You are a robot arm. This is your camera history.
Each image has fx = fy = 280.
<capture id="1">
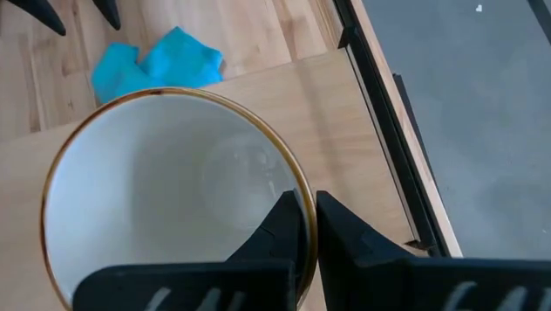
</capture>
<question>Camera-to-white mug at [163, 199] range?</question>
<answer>5.5 in</answer>
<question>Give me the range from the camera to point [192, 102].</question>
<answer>4.2 in</answer>
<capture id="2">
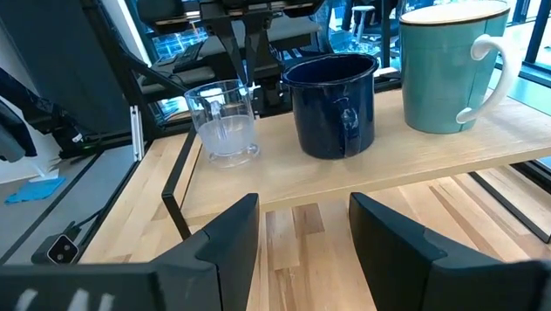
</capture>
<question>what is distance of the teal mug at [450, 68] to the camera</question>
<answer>10.5 in</answer>
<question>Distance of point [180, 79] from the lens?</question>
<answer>43.4 in</answer>
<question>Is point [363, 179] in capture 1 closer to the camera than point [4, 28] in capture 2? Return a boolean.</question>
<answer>true</answer>
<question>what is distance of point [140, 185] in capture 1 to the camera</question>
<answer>5.3 in</answer>
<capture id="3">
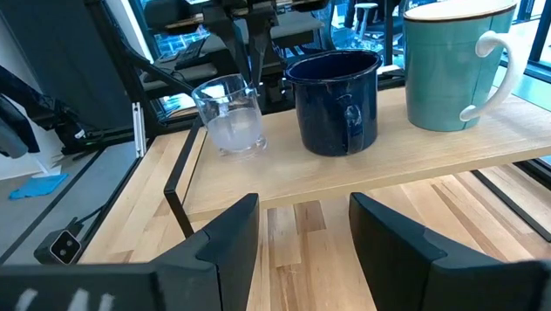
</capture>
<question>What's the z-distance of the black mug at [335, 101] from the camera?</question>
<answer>10.5 in</answer>
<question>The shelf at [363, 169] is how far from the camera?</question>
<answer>11.2 in</answer>
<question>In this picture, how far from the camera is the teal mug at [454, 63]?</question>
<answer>10.3 in</answer>
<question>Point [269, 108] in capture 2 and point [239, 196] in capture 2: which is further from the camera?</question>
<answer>point [269, 108] in capture 2</answer>
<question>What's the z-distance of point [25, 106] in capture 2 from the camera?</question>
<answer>28.7 in</answer>
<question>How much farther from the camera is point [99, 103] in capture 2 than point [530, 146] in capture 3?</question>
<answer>97.1 in</answer>
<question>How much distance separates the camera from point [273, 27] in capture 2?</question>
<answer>48.7 in</answer>
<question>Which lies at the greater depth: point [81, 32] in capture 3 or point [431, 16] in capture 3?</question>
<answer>point [81, 32] in capture 3</answer>
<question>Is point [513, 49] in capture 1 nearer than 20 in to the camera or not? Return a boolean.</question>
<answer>false</answer>
